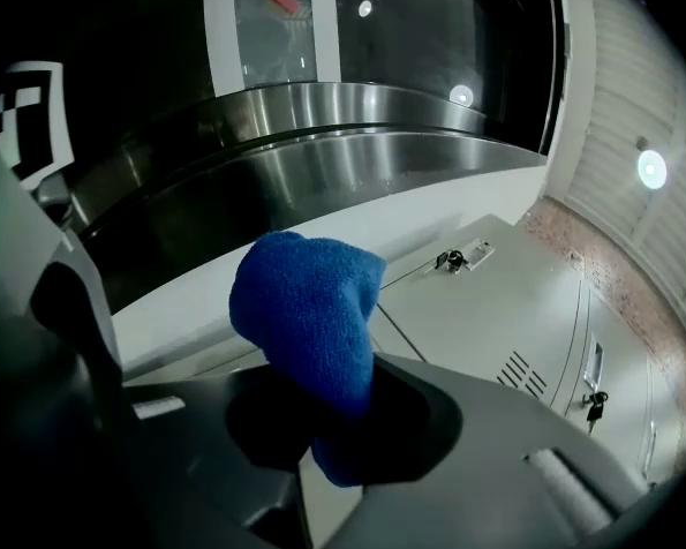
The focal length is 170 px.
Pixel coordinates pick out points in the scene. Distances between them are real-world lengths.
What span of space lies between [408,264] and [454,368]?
0.530 ft

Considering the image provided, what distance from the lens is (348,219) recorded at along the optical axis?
0.833ft

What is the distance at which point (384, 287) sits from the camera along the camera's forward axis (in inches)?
9.33

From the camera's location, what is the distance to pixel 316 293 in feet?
0.21

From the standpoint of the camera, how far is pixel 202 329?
220 mm

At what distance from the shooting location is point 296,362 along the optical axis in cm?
6.1

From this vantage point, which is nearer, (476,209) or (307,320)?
(307,320)

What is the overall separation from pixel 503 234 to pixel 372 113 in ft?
1.30

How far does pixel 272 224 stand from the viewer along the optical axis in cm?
15.6

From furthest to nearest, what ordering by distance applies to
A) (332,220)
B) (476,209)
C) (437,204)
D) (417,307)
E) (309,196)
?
1. (476,209)
2. (437,204)
3. (332,220)
4. (417,307)
5. (309,196)

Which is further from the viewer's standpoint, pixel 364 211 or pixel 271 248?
pixel 364 211

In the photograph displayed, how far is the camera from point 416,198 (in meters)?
0.30

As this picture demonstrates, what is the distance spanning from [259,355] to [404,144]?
0.29m

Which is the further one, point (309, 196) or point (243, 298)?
point (309, 196)

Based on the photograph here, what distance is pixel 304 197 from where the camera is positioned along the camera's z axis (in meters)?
0.16

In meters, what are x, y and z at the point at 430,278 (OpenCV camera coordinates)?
(0.129, 0.007, 0.240)

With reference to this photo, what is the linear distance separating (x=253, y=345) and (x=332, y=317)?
17.7 cm

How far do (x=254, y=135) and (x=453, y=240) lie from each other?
1.342ft

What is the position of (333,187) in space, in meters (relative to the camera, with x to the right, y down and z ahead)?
(-0.010, -0.087, 0.163)

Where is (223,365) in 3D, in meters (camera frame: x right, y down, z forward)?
(-0.141, 0.107, 0.171)

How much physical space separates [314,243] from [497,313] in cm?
25.8

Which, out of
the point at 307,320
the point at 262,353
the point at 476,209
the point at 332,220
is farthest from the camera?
the point at 476,209

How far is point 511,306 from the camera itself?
0.19 meters
